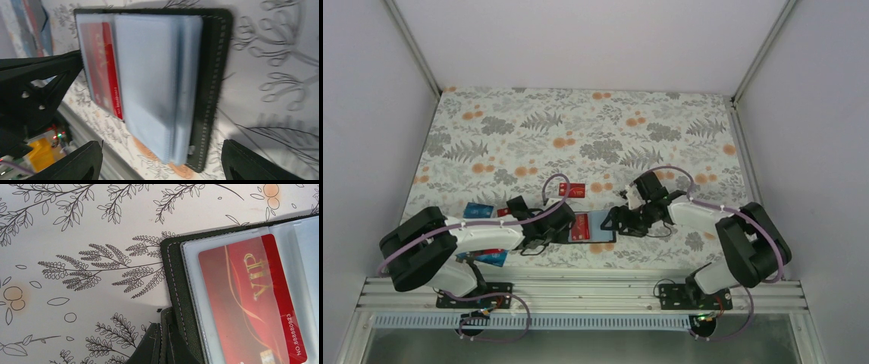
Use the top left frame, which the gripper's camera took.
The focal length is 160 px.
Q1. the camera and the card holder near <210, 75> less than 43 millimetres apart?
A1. No.

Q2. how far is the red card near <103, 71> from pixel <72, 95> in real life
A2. 160 millimetres.

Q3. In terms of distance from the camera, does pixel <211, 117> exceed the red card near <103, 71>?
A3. No.

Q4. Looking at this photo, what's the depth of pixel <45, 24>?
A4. 239 millimetres.

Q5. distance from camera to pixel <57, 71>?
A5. 171 millimetres.

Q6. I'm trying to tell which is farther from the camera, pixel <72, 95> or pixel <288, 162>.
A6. Pixel <72, 95>.

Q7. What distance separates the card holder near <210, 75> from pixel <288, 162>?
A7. 55 millimetres.

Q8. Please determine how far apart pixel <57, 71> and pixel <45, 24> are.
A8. 122 millimetres.

